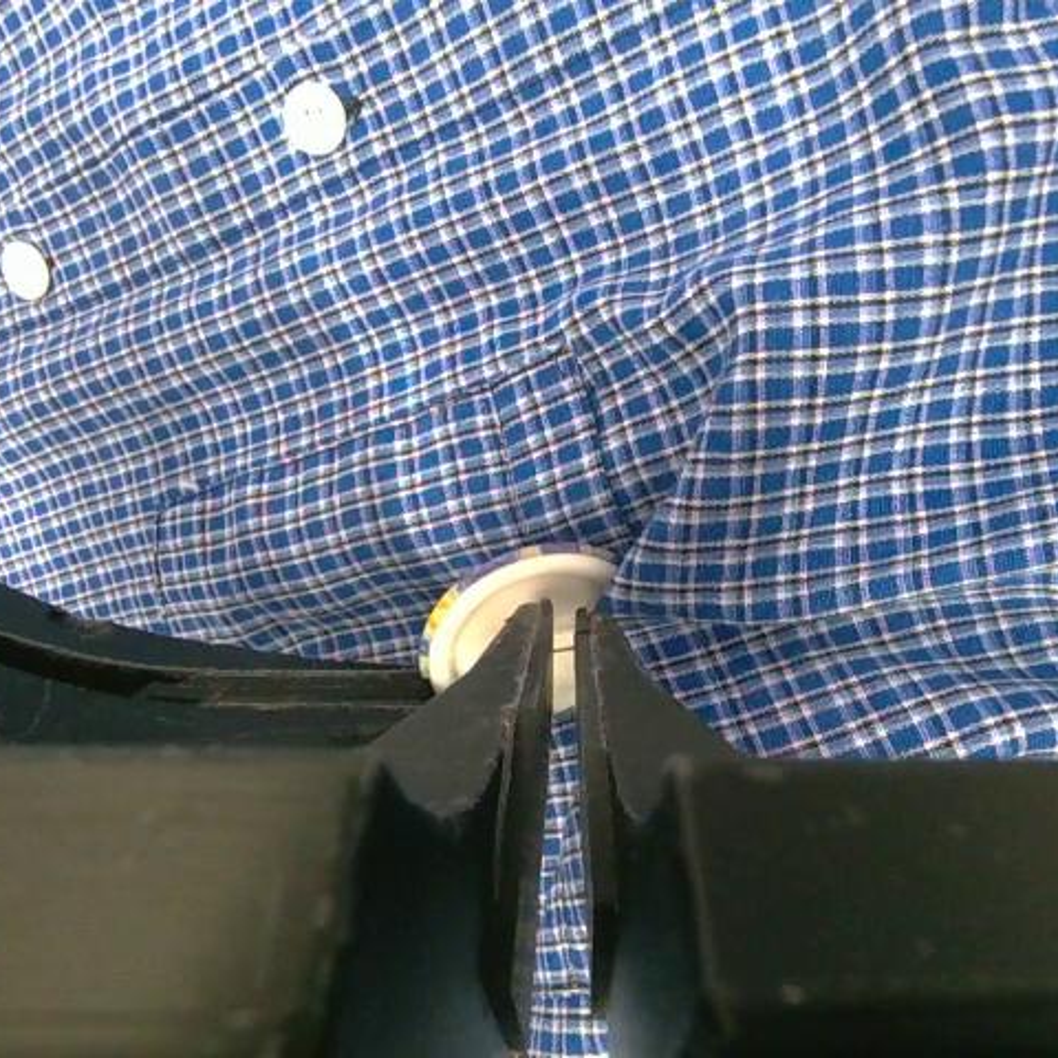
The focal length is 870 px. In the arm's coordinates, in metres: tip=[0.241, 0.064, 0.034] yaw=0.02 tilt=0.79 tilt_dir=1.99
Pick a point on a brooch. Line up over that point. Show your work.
Brooch: at (501, 598)
Where the gripper would land: (558, 631)
Offset right in the picture ≈ -0.006 m
Offset up in the picture ≈ 0.008 m
Picture right, in the arm's axes = (cos(yaw), sin(yaw)) = (cos(0.02), sin(0.02)) = (1.000, 0.020)
Picture up, in the arm's axes = (-sin(yaw), cos(yaw)) = (-0.020, 1.000)
Move = offset right · picture right + offset up · picture up = -0.006 · (1.000, 0.020) + 0.008 · (-0.020, 1.000) = (-0.006, 0.008) m
Goal = tip + move = (0.241, 0.064) + (-0.006, 0.008) = (0.235, 0.072) m
Length of the move = √((-0.006)² + 0.008²) = 0.010 m
Already lined up (within 0.02 m)? 0.010 < 0.02, so yes
